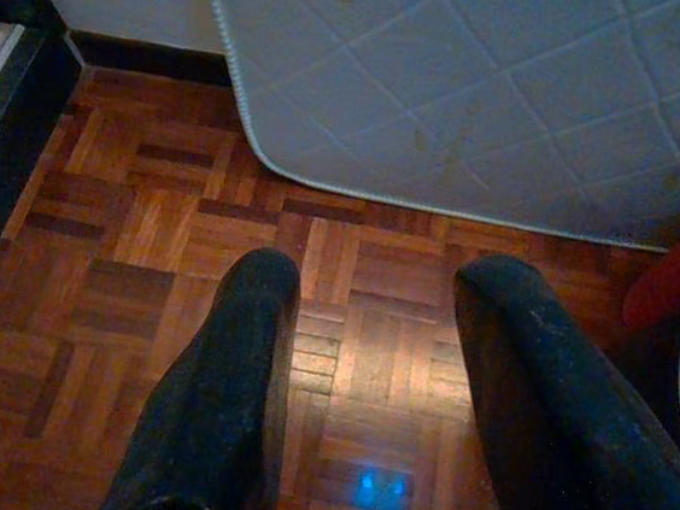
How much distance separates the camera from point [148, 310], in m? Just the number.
0.656
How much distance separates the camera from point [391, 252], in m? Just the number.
0.692
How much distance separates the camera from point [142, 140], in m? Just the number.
0.749
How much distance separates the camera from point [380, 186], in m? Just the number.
0.683
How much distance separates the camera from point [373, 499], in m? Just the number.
0.580
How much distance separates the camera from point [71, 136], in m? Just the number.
0.749
